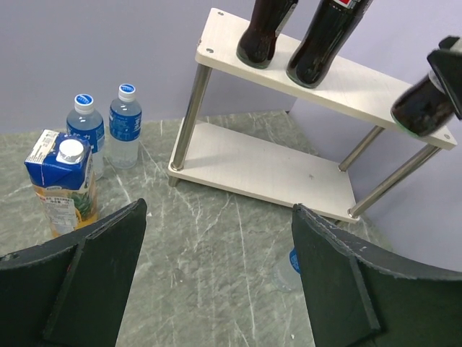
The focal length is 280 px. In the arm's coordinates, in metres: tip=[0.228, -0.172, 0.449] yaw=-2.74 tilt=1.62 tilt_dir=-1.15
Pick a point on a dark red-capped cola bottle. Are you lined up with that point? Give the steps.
Dark red-capped cola bottle: pixel (430, 103)
Spot straight below the gripper: below the picture
Error right in the picture ≈ 0.243 m
Error up in the picture ≈ 0.197 m
Picture right, in the arm's axes = (cos(yaw), sin(yaw)) = (cos(-2.74), sin(-2.74)) = (-0.920, -0.391)
Picture up, in the arm's axes = (-sin(yaw), cos(yaw)) = (0.391, -0.920)
Move = error right × picture right + error up × picture up = 0.243 × (-0.920, -0.391) + 0.197 × (0.391, -0.920) = (-0.147, -0.276) m
Goal = tip + move = (0.228, -0.172) + (-0.147, -0.276) = (0.081, -0.448) m
Length of the move = √((-0.147)² + (-0.276)²) = 0.313 m
Lined up (within 0.02 m)? 0.313 ≥ 0.02, so no
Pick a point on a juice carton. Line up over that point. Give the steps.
Juice carton: pixel (58, 163)
Spot straight below the gripper: below the picture
Error right in the picture ≈ -0.163 m
Error up in the picture ≈ 0.170 m
Picture right, in the arm's axes = (cos(yaw), sin(yaw)) = (cos(-2.74), sin(-2.74)) = (-0.920, -0.391)
Picture up, in the arm's axes = (-sin(yaw), cos(yaw)) = (0.391, -0.920)
Move = error right × picture right + error up × picture up = -0.163 × (-0.920, -0.391) + 0.170 × (0.391, -0.920) = (0.216, -0.093) m
Goal = tip + move = (0.228, -0.172) + (0.216, -0.093) = (0.444, -0.265) m
Length of the move = √(0.216² + (-0.093)²) = 0.235 m
Already lined up (within 0.02 m)? 0.235 ≥ 0.02, so no
